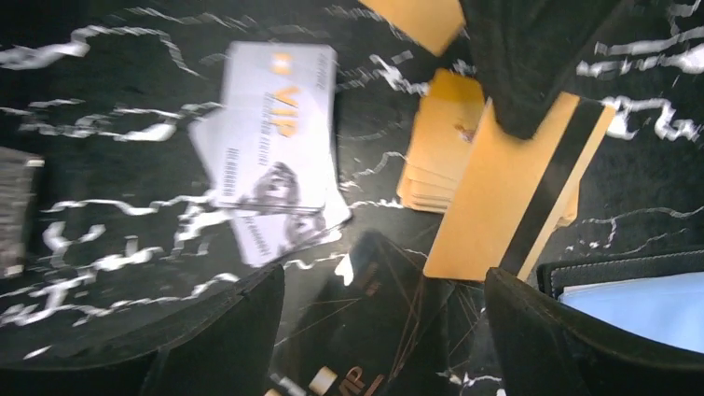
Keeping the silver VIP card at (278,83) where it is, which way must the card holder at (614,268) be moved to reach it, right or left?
left
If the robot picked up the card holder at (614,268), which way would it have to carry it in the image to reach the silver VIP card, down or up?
up
